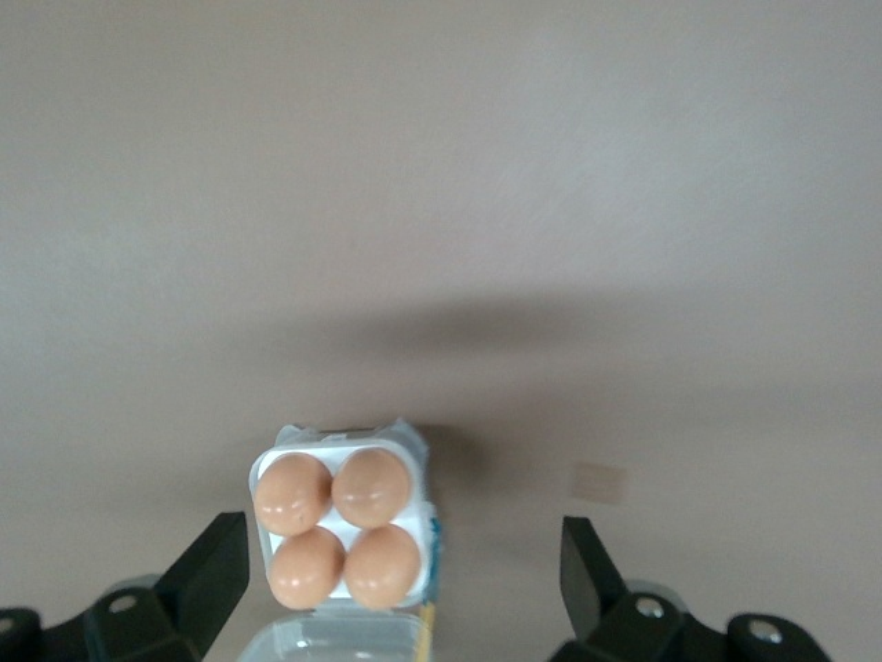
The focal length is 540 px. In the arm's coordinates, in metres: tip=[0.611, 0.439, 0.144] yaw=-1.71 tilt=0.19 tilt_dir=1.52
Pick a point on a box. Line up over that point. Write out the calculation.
Box: at (430, 533)
Where the gripper would land: (473, 400)
Error right in the picture ≈ -0.021 m
Error up in the picture ≈ -0.070 m
Picture right, in the arm's axes = (cos(yaw), sin(yaw)) = (cos(-1.71), sin(-1.71)) = (-0.139, -0.990)
Picture up, in the arm's axes = (-sin(yaw), cos(yaw)) = (0.990, -0.139)
Move = error right · picture right + error up · picture up = -0.021 · (-0.139, -0.990) + (-0.070) · (0.990, -0.139) = (-0.066, 0.031) m
Target = tip + move = (0.611, 0.439) + (-0.066, 0.031) = (0.545, 0.470) m
Length of the move = √((-0.066)² + 0.031²) = 0.073 m
Lined up to begin with (within 0.02 m)? 0.073 ≥ 0.02, so no
